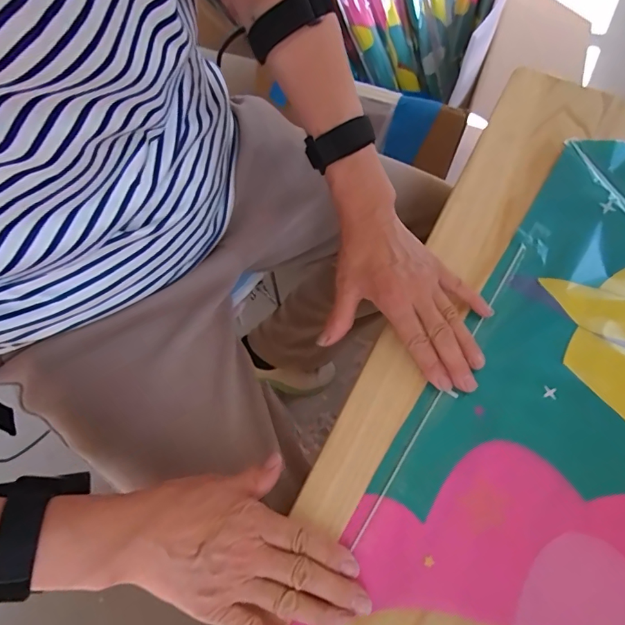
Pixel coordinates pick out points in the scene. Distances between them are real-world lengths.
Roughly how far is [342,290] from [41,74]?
10.72 inches

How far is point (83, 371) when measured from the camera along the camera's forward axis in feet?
1.202

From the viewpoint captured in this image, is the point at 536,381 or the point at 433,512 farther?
the point at 536,381

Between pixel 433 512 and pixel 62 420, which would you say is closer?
pixel 433 512

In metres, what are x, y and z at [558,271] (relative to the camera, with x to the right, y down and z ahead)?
(0.243, -0.041, 0.433)

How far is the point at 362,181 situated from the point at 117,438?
0.300m

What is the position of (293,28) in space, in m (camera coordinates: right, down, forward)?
(-0.015, -0.228, 0.352)

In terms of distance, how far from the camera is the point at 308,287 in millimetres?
715

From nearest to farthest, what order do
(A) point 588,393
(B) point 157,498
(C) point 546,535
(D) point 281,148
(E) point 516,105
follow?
(B) point 157,498, (C) point 546,535, (A) point 588,393, (D) point 281,148, (E) point 516,105

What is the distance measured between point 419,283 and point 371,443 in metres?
0.144

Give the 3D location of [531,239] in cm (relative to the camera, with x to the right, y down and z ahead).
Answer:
(22.4, -7.5, 44.9)

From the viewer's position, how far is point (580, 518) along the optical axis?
34.6 centimetres

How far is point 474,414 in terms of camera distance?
0.379 meters

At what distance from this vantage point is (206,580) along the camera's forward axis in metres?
0.298

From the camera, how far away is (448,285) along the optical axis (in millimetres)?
410

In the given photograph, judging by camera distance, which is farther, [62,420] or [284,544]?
[62,420]

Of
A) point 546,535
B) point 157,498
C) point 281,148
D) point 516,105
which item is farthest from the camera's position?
point 516,105

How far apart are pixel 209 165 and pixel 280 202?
0.356ft

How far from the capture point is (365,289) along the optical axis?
0.394m

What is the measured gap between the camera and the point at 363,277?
15.47 inches

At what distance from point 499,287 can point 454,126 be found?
1.447ft

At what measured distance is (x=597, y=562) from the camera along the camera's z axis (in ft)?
1.095

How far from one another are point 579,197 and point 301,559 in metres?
0.446
